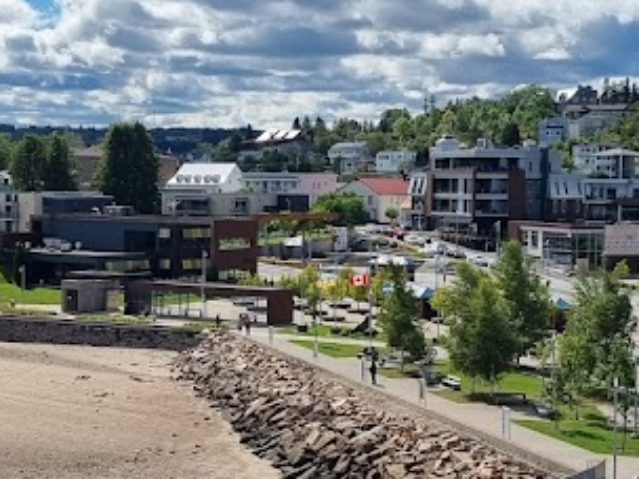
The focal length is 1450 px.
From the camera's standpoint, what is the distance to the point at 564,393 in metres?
43.1

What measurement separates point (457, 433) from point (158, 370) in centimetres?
2563

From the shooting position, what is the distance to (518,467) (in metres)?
35.2

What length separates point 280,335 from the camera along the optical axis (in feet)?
213

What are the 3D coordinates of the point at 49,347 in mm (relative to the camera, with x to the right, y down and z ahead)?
(-13092, 5251, 70040)

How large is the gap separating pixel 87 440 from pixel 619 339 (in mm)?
17229

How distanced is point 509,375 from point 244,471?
39.0 feet

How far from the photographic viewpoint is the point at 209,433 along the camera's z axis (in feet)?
160

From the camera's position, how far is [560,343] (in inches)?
1790

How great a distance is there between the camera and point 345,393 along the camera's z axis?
48433 millimetres

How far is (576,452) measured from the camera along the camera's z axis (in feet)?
117

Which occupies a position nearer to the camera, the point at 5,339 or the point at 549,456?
the point at 549,456

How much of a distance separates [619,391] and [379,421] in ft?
25.0

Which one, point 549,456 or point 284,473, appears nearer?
point 549,456

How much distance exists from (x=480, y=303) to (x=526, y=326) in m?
3.13

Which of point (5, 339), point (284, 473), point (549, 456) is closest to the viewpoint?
point (549, 456)

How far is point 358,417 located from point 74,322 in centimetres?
2964

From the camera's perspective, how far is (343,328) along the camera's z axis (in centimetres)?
6746

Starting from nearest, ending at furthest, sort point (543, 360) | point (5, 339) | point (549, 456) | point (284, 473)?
point (549, 456) < point (284, 473) < point (543, 360) < point (5, 339)

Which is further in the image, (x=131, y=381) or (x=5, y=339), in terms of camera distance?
(x=5, y=339)

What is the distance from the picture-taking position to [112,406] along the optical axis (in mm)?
53415

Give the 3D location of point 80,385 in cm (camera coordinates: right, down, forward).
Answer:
(-956, 585, 5793)

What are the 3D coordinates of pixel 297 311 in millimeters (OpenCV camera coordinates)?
(-1162, 3779, 75475)
